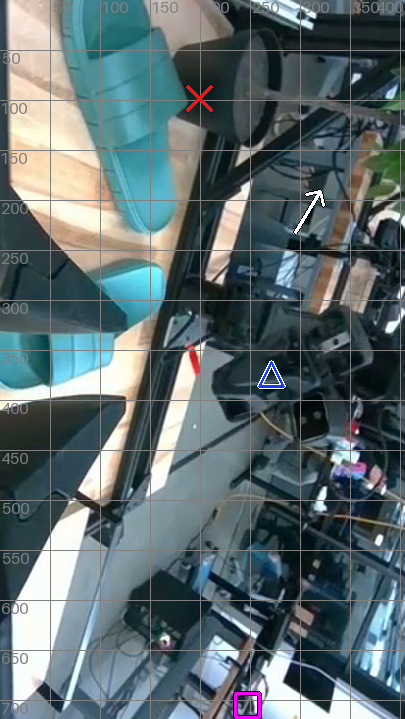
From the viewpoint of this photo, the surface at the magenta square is 351 centimeters away.
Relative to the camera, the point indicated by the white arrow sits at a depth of 288 centimeters.
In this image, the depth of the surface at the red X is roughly 49 centimeters.
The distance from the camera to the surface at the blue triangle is 42 centimeters.
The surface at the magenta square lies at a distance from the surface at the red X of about 415 centimeters.
